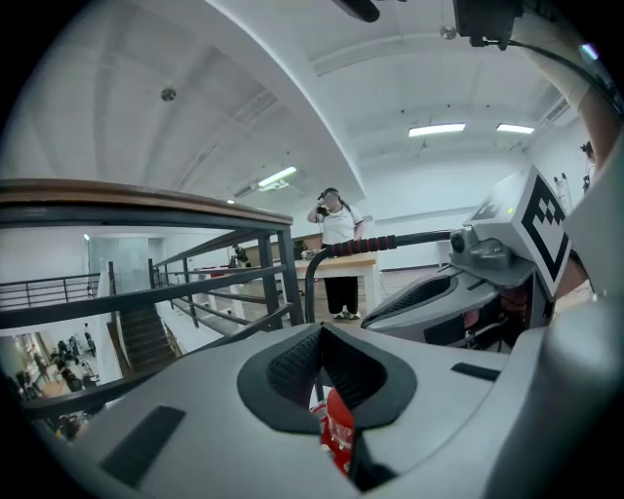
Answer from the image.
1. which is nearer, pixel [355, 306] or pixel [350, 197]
Pixel [355, 306]
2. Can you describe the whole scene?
A fisheye view shows a bright room with white walls and a white ceiling, with grey gripper parts filling the foreground and a red object near the bottom. A person in a white top and dark trousers stands by a wooden-topped table. On the left, a dark metal railing with a wooden top overlooks a staircase and a lower floor.
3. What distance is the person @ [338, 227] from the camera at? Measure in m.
1.59 metres
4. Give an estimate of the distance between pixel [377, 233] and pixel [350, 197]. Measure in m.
1.35 metres
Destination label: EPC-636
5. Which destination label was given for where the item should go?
EPC-636
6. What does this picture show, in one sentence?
It shows a wide fisheye view past a grey gripper toward a person standing at a table in a white room, with a railing and stairs on the left.
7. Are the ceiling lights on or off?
They are on.
